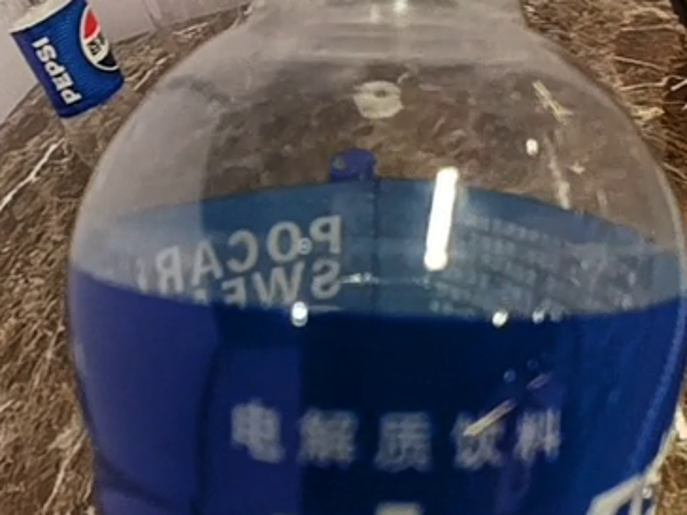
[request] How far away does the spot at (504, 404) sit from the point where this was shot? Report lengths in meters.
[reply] ~0.048m.
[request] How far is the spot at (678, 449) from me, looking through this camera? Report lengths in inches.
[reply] ~8.5in.
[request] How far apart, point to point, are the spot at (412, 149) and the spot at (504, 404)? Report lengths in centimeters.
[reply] ~2.3cm.
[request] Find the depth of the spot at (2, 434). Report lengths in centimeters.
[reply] ~32.2cm.
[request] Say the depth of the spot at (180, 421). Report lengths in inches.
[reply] ~2.0in.
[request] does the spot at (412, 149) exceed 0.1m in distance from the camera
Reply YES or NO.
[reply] NO.
